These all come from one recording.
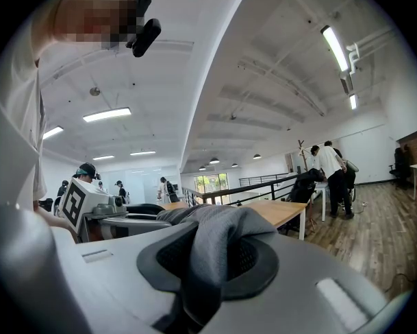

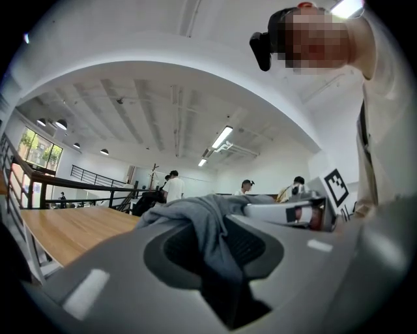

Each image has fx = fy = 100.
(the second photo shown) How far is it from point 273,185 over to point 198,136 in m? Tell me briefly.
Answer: Somewhere around 3.31 m.
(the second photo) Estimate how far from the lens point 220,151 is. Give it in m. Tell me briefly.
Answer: It's about 3.69 m away.
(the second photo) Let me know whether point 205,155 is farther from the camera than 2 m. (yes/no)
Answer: yes
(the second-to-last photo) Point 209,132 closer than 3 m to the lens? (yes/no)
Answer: no
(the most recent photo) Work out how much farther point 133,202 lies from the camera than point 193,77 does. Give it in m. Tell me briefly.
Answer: 1.36 m more distance.
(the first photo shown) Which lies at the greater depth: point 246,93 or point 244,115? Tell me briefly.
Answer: The farther one is point 244,115.
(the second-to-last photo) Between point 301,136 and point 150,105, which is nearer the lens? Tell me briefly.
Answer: Closer: point 150,105
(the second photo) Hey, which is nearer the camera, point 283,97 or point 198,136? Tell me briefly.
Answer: Point 283,97.
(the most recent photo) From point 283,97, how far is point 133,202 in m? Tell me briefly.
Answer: That's roughly 3.64 m.
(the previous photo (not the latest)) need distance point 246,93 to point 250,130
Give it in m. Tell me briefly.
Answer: About 2.84 m apart.
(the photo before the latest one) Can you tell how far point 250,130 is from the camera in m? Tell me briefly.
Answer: 5.39 m or so.
